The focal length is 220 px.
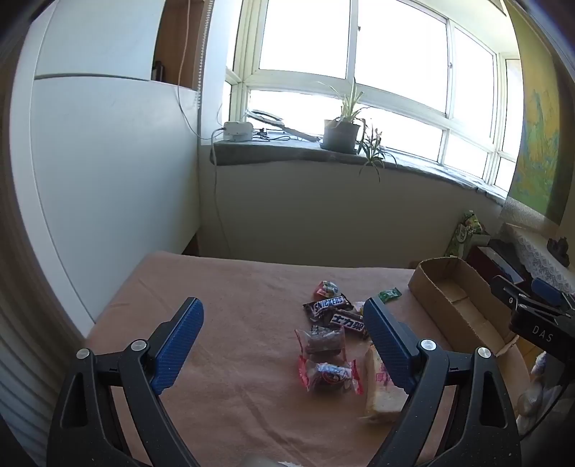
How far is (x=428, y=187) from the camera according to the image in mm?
759

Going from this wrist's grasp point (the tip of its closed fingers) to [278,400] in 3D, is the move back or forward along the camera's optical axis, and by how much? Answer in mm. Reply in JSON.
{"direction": "forward", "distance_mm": 82}

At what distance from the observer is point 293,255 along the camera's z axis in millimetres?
904

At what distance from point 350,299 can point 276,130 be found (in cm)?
105.6

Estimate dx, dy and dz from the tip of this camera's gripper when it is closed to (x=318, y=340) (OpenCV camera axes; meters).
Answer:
(0.047, 0.099, 0.136)

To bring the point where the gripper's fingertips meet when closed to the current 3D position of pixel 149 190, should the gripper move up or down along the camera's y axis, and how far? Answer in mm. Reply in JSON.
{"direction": "up", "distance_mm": 149}

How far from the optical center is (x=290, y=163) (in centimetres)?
72.6

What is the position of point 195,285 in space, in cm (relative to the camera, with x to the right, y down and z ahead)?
(-16.0, 8.5, 37.5)

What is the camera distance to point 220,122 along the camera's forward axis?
2.814 ft

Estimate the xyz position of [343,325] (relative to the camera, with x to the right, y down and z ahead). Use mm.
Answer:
(91, 130, 307)

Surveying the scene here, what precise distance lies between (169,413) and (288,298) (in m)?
0.265

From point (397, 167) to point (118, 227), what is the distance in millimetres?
877

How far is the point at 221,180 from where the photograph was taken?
2.466ft

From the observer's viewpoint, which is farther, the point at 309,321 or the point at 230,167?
the point at 230,167

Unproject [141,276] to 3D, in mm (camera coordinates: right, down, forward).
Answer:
(-285, 75, 374)

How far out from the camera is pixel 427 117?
1.228 m

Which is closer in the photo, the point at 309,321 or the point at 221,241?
the point at 309,321

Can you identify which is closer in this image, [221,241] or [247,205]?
[247,205]

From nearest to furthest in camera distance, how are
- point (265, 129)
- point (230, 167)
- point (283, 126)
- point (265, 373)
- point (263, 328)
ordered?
1. point (265, 373)
2. point (263, 328)
3. point (230, 167)
4. point (283, 126)
5. point (265, 129)

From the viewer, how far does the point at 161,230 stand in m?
0.525

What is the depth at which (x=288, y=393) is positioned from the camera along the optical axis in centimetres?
22.3

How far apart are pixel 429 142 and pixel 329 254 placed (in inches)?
53.12

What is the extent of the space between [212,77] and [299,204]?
0.610m

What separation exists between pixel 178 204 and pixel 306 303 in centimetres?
48.7

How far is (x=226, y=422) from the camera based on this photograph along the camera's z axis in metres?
0.177

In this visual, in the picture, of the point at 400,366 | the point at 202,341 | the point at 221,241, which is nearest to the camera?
the point at 400,366

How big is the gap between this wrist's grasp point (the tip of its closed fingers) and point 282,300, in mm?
246
